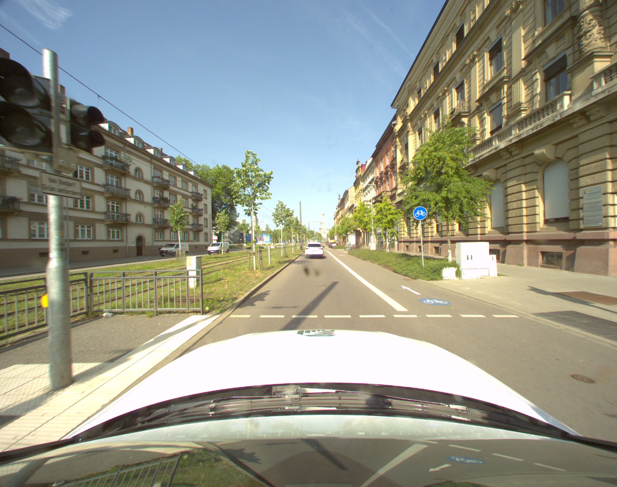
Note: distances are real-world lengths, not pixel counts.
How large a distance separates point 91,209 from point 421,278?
110 feet

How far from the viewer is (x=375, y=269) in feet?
43.8

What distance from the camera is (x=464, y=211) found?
35.5 feet

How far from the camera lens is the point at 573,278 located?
26.4 ft

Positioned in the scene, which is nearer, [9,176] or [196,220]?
[9,176]

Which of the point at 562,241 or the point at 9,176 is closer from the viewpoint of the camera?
the point at 562,241

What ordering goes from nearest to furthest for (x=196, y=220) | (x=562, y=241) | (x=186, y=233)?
(x=562, y=241) → (x=186, y=233) → (x=196, y=220)

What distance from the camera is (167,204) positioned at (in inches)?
1514

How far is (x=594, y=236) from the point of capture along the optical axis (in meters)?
8.67

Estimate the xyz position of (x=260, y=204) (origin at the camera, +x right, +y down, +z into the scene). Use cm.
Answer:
(-282, -202, 1247)

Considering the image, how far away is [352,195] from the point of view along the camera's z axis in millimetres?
77856

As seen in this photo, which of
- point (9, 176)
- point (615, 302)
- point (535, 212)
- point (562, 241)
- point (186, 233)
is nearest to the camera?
point (615, 302)

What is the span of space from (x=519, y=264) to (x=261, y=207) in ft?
44.6

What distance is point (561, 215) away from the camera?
10375mm

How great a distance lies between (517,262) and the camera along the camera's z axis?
474 inches

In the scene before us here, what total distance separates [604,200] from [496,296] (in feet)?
22.1

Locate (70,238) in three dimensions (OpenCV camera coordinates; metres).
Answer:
(-24.45, -0.33, 23.29)

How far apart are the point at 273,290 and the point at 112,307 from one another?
3888mm

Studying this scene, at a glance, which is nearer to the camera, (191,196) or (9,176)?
(9,176)

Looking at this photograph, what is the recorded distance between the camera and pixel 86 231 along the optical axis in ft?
82.3

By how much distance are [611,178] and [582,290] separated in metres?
5.07

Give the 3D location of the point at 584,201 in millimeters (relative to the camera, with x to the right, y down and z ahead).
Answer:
(10613, -1578, 9004)

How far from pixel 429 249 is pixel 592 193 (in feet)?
43.1
